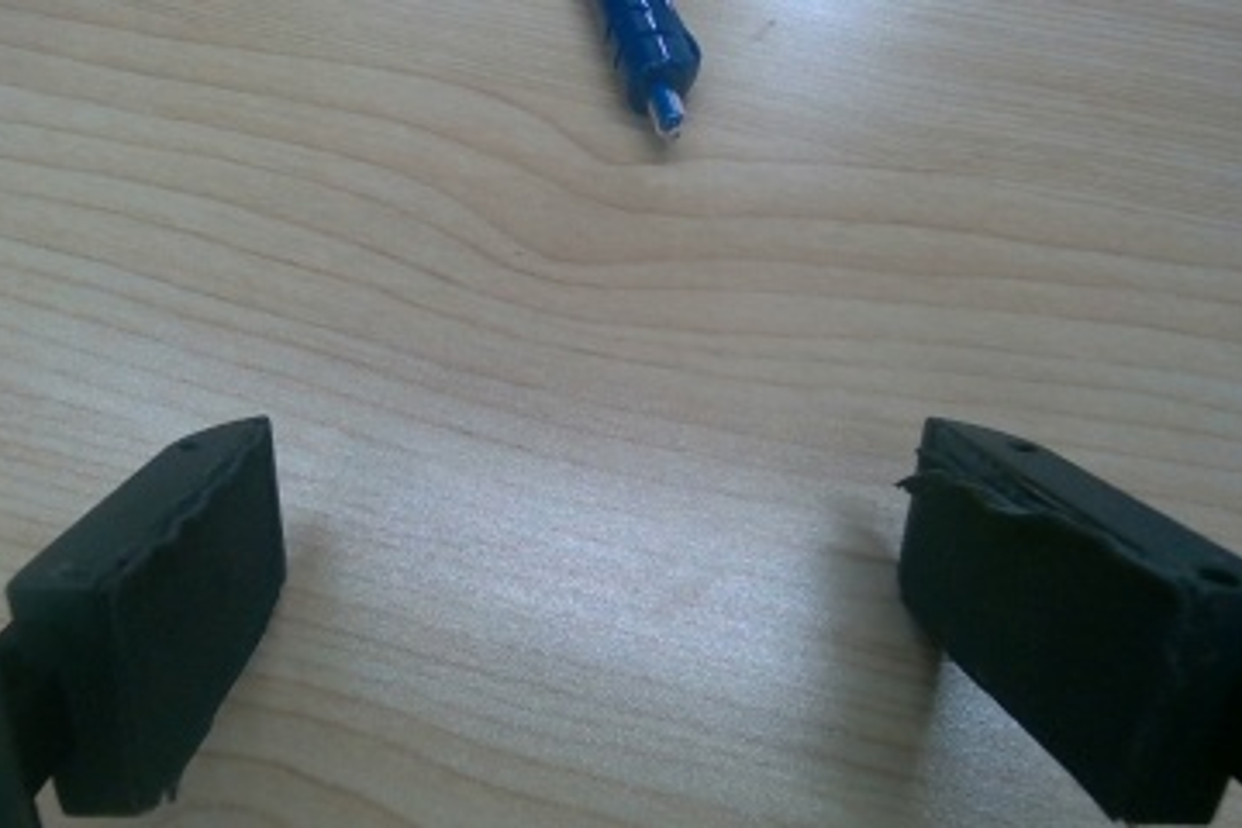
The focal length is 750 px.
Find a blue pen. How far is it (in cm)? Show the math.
Location: (657, 50)
Opposite edges: (621, 74), (697, 50)
Span in the image = √((697 - 621)² + (74 - 50)²) = 80 px
Physical span ≈ 1.4 cm
Distance from the camera = focal length × physical span / span in the image = 750 × 1.4 / 80 = 13.1 cm
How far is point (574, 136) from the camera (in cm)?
14.1
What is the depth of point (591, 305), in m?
0.12
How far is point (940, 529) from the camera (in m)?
0.08
